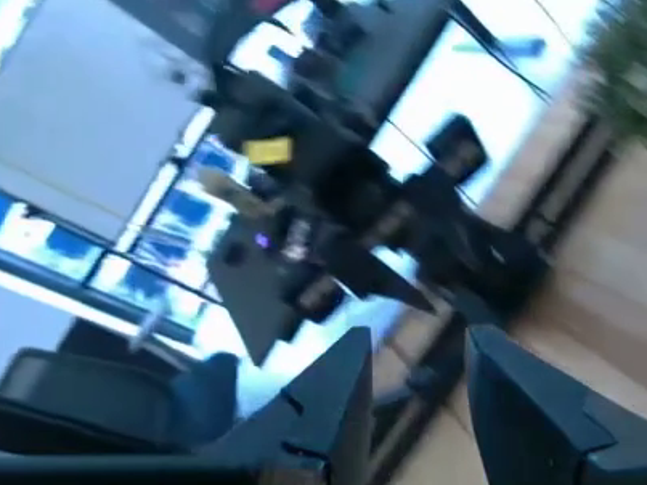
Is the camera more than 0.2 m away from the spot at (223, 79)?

Yes.

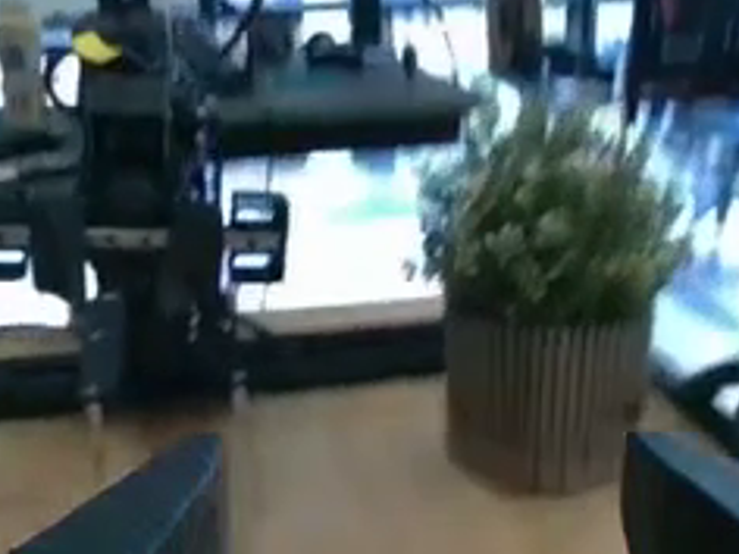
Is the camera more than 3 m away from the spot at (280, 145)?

No.

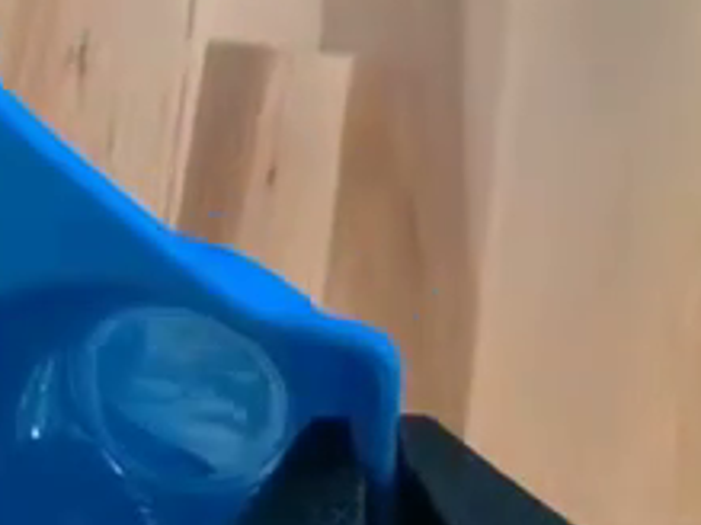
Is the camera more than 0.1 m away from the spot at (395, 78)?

Yes.

